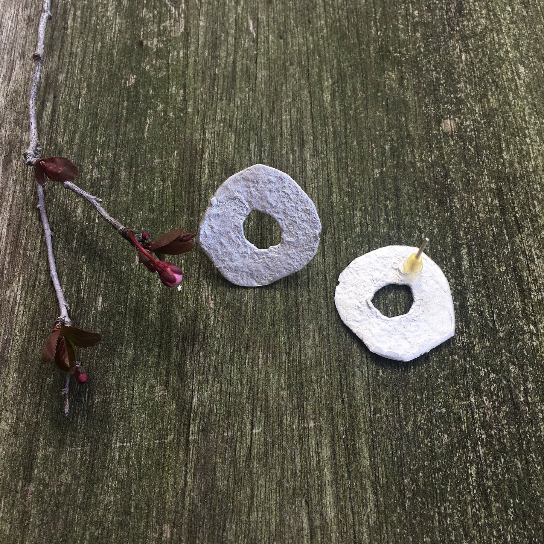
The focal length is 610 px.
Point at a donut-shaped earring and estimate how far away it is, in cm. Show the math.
Pixel: (269, 202)
Opposite edges: (216, 265), (300, 189)
Size in the image = √((300 − 216)² + (265 − 189)²) = 113 px
Physical size ≈ 3.1 cm
Distance = focal length × physical size / size in the image = 610 × 3.1 / 113 = 16.7 cm
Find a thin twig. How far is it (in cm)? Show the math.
Pixel: (52, 257)
Opposite edges: (37, 183), (67, 325)
Size in the image = √((67 − 37)² + (325 − 183)²) = 145 px
Physical size ≈ 4.0 cm
Distance = focal length × physical size / size in the image = 610 × 4.0 / 145 = 16.8 cm
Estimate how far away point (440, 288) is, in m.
0.17
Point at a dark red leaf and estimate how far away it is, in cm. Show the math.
Pixel: (173, 243)
Opposite edges: (149, 247), (195, 235)
Size in the image = √((195 − 149)² + (247 − 235)²) = 48 px
Physical size ≈ 1.2 cm
Distance = focal length × physical size / size in the image = 610 × 1.2 / 48 = 15.2 cm
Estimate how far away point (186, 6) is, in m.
0.19
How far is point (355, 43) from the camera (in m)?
0.19
